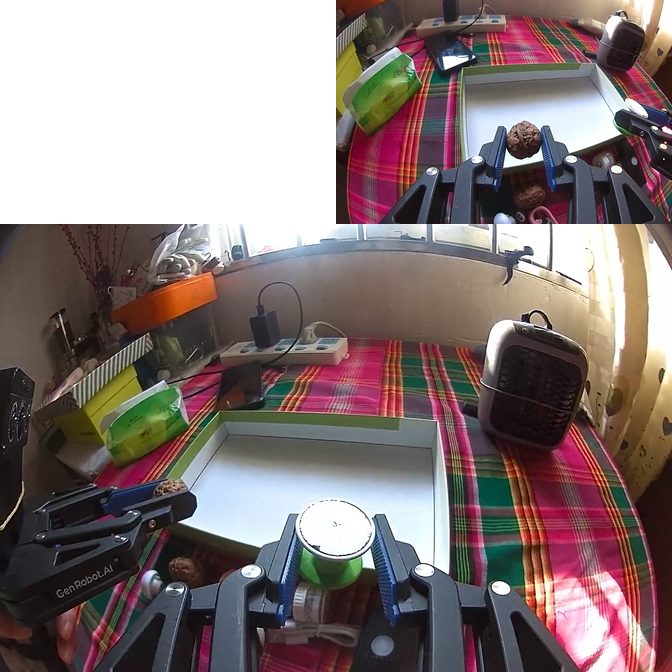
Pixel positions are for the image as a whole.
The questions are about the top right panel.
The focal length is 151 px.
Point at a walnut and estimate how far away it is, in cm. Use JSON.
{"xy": [523, 139], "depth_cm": 10.0}
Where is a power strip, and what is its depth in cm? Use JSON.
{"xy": [462, 25], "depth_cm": 33.4}
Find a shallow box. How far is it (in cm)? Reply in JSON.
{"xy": [604, 82], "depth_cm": 24.6}
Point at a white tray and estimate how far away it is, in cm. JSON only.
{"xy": [547, 97], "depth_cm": 23.3}
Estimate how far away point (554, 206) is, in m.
0.127
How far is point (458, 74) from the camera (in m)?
0.241
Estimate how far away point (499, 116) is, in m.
0.198
